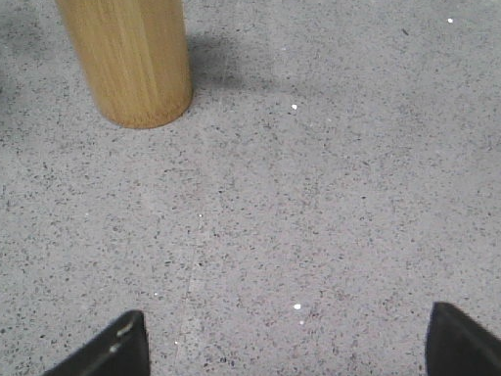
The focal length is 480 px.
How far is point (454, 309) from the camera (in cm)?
11.4
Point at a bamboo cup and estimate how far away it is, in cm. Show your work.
Position in the image: (124, 51)
Opposite edges: (79, 60), (186, 48)
Size in the image = sqrt((186 - 79)^2 + (60 - 48)^2) = 108 px
Actual size ≈ 7.2 cm
Depth = focal length * actual size / size in the image = 480 * 7.2 / 108 = 32.0 cm
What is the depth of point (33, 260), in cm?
31.5
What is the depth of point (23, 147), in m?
0.364
